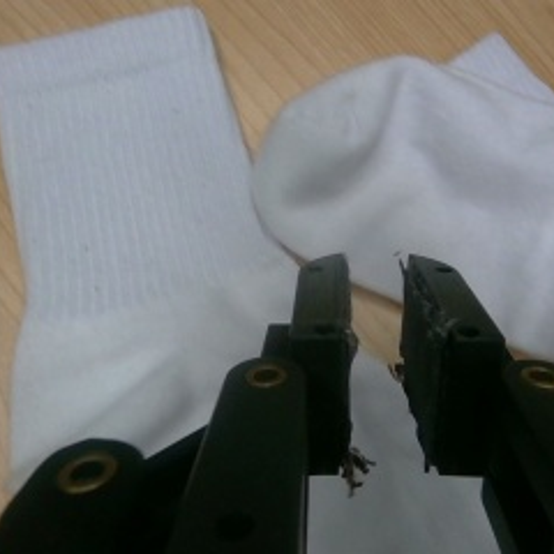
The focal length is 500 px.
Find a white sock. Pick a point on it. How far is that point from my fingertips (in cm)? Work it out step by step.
Where the fingertips would meet: at (364, 305), depth ≈ 11.2 cm
White sock: at (160, 280), depth ≈ 14.1 cm
Forward = object depth - fingertip depth = 14.1 - 11.2 = 2.9 cm
Right of the fingertips ≈ -5.5 cm
Down from the fingertips ≈ -0.5 cm
Straight-line distance = √(forward² + right² + down²) = √(2.9² + (-5.5)² + (-0.5)²) = 6.2 cm
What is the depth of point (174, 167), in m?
0.155
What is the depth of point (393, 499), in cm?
13.1
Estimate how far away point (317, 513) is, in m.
0.127
